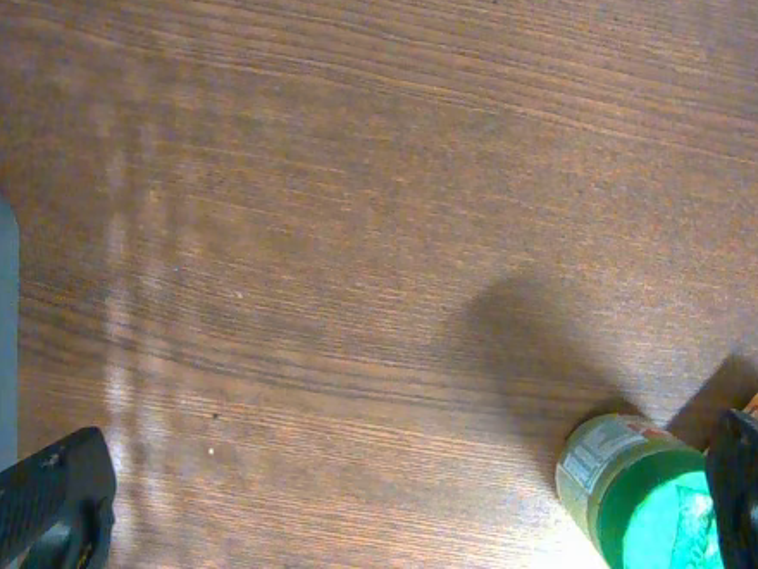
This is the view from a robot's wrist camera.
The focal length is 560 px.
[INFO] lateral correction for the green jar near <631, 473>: Right
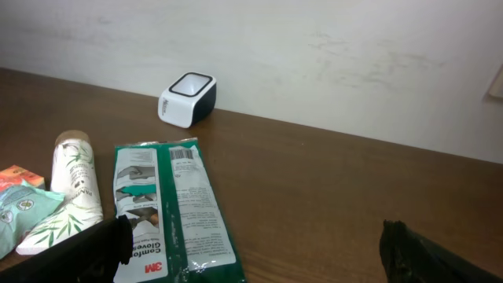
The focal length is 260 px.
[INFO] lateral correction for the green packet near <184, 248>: Left
